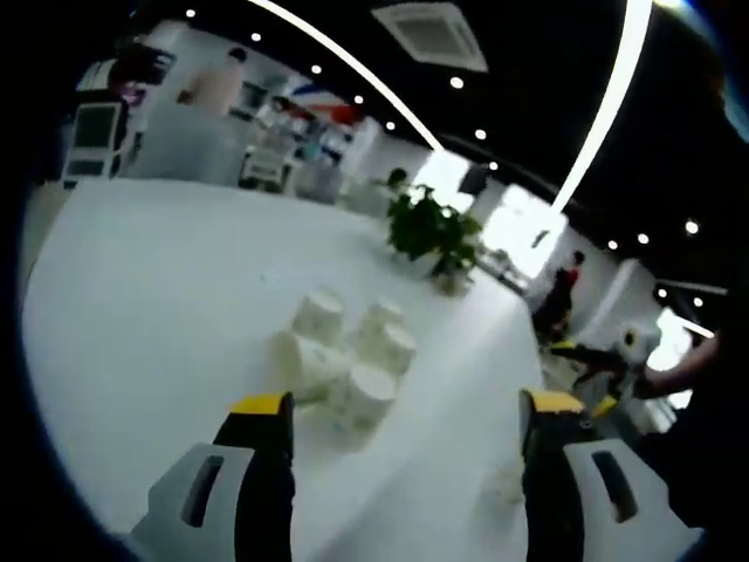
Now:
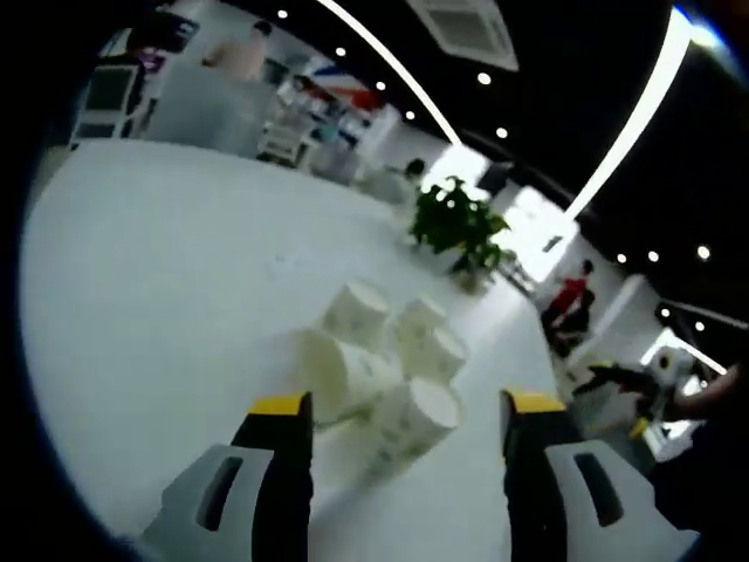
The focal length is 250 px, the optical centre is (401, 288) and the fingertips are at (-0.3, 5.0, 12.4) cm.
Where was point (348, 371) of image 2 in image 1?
[302, 360]
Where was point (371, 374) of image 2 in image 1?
[324, 361]
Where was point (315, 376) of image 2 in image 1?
[284, 370]
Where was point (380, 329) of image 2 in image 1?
[338, 327]
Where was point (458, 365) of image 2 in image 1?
[410, 355]
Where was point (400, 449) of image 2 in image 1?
[350, 421]
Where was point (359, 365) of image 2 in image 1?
[313, 355]
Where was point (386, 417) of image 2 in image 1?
[335, 394]
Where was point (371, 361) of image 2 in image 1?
[325, 351]
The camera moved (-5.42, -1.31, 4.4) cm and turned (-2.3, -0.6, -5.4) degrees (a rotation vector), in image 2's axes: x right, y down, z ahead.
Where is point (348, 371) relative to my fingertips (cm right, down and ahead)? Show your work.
In image 1: (302, 360)
Lens distortion: too large to triangulate
Depth ≈ 16.6 cm
Right of the camera ≈ -3.7 cm
Down from the camera ≈ 5.8 cm
From the fingertips = (right, down, depth) - fingertips = (-3.7, 5.8, 16.6) - (-0.3, 5.0, 12.4) = (-3.4, 0.8, 4.2) cm
Between the fingers? no
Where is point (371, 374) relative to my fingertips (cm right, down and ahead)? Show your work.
In image 1: (324, 361)
Lens distortion: too large to triangulate
Depth ≈ 18.3 cm
Right of the camera ≈ -2.3 cm
Down from the camera ≈ 6.6 cm
From the fingertips = (right, down, depth) - fingertips = (-2.3, 6.6, 18.3) - (-0.3, 5.0, 12.4) = (-2.0, 1.6, 5.9) cm
Between the fingers? no
